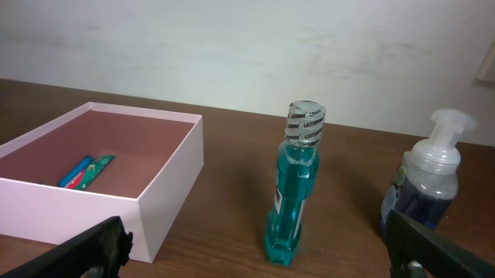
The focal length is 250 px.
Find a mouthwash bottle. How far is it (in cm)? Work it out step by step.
Position in the image: (298, 158)
Edge pixels: (275, 179), (313, 185)
Size in pixels = √((313 - 275)² + (185 - 179)²) = 38 px
Actual size ≈ 3.4 cm
Distance = focal length · actual size / size in pixels = 250 · 3.4 / 38 = 22.4 cm
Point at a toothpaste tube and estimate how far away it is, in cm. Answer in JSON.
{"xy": [80, 182], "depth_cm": 34.9}
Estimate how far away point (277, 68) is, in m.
0.578
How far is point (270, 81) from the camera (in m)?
0.596
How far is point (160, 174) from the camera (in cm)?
25.4
